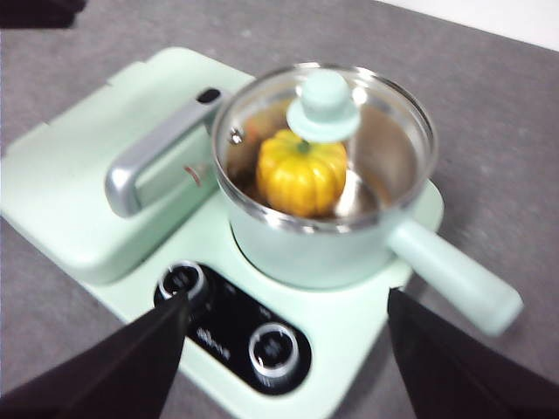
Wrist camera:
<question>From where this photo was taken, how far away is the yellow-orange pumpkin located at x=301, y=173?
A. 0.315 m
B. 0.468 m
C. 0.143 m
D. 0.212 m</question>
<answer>A</answer>
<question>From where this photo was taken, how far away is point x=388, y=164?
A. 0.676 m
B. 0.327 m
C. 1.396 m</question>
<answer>B</answer>
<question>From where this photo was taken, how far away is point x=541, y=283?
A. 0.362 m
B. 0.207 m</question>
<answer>A</answer>
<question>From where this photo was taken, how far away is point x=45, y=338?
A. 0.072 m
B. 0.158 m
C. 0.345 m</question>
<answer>C</answer>
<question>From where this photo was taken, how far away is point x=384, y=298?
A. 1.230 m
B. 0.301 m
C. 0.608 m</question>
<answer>B</answer>
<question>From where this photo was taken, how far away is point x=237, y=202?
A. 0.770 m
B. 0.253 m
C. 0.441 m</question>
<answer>B</answer>
